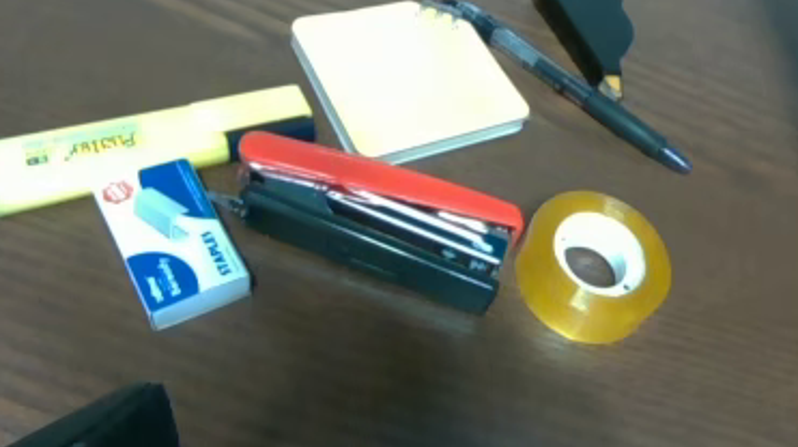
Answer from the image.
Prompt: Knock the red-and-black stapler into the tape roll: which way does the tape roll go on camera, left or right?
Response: right

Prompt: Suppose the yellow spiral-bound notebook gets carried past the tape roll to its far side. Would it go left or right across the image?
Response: right

